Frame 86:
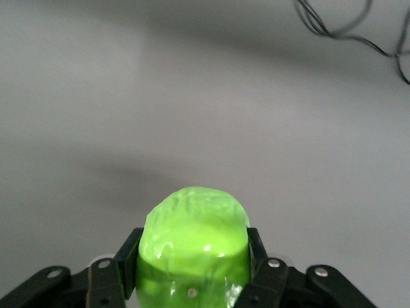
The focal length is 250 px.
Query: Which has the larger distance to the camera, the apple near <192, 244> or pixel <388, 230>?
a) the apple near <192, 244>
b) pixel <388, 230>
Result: b) pixel <388, 230>
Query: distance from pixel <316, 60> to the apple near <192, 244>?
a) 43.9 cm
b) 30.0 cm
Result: a) 43.9 cm
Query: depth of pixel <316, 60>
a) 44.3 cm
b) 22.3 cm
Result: a) 44.3 cm
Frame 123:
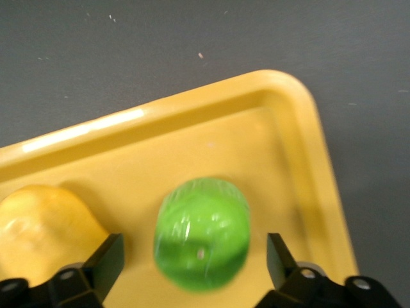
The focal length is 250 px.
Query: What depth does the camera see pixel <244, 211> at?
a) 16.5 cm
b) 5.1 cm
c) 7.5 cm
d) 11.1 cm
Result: a) 16.5 cm
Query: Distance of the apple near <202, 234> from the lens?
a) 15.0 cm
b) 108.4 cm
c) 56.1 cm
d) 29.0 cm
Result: a) 15.0 cm
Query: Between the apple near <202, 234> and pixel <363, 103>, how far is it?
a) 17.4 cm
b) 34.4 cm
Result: a) 17.4 cm
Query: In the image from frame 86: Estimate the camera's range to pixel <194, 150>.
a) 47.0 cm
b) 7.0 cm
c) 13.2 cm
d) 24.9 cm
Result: a) 47.0 cm
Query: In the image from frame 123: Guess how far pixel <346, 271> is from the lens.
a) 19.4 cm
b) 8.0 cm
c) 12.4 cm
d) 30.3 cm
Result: a) 19.4 cm
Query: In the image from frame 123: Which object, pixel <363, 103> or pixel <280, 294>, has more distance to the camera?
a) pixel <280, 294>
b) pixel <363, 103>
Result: b) pixel <363, 103>
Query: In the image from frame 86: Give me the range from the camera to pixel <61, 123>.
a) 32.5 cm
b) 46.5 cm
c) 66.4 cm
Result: b) 46.5 cm
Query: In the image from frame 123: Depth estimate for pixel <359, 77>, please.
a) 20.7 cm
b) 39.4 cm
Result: a) 20.7 cm
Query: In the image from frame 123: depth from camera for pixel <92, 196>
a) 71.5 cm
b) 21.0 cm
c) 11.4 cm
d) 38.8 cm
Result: b) 21.0 cm
